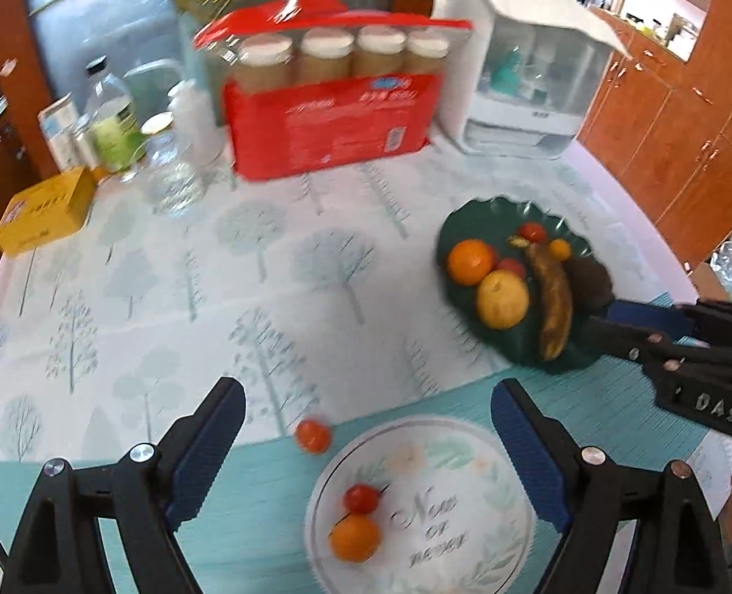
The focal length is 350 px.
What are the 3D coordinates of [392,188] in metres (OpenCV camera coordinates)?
(0.036, -0.144, 0.445)

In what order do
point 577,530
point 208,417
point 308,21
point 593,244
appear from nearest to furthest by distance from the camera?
point 577,530 < point 208,417 < point 308,21 < point 593,244

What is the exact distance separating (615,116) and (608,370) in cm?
192.0

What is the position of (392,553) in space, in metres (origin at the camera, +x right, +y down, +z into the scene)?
(0.022, 0.211, 0.227)

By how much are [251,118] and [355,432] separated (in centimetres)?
33.5

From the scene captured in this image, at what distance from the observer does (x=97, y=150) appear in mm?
369

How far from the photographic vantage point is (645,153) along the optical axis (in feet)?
4.28

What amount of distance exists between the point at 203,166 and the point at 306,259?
0.24 m

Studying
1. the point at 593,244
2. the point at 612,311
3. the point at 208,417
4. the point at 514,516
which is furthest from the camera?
the point at 593,244

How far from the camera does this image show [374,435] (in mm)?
282

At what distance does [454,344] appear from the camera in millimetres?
334

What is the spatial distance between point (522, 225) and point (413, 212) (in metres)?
0.14

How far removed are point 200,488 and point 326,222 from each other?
0.36 meters

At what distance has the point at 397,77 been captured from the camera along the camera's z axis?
1.142 feet

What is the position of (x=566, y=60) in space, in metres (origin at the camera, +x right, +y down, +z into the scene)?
(0.308, -0.360, 0.371)

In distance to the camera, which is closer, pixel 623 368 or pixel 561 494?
pixel 561 494

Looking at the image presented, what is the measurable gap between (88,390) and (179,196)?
264 mm

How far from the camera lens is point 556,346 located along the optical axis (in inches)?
12.02

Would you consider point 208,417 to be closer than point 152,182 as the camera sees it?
Yes

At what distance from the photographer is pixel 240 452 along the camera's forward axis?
0.26 metres

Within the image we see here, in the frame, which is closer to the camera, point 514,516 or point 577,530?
point 577,530

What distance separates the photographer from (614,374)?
0.33 metres

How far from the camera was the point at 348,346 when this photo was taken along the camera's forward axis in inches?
12.75
